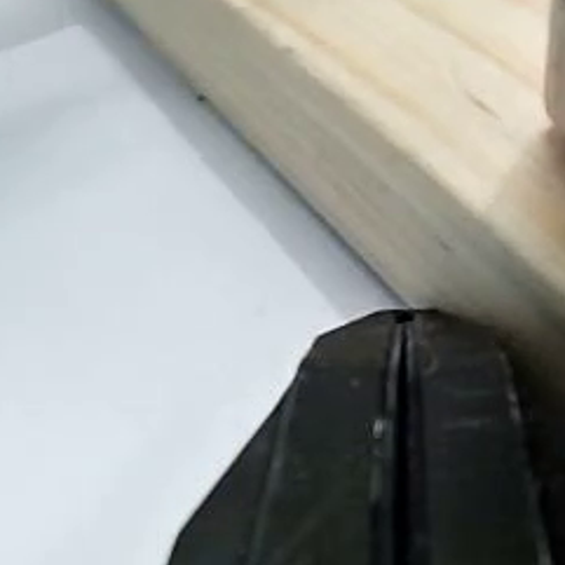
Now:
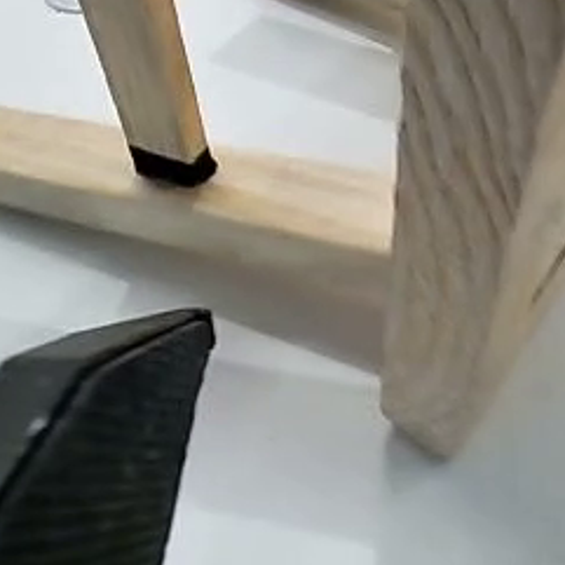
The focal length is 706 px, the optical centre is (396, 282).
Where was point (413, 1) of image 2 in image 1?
moved
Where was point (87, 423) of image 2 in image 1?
on the gripper
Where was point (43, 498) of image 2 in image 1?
on the gripper
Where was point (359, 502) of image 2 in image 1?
out of view
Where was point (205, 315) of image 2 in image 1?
on the gripper
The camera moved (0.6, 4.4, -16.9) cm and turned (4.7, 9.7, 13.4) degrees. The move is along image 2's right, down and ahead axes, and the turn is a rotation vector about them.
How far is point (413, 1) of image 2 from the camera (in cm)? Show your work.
In image 1: it moved, so can't triangulate
Depth by eye ≈ 9.3 cm
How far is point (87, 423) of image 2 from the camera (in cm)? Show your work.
In image 1: it moves with the camera, so can't triangulate
Depth by eye ≈ 6.7 cm
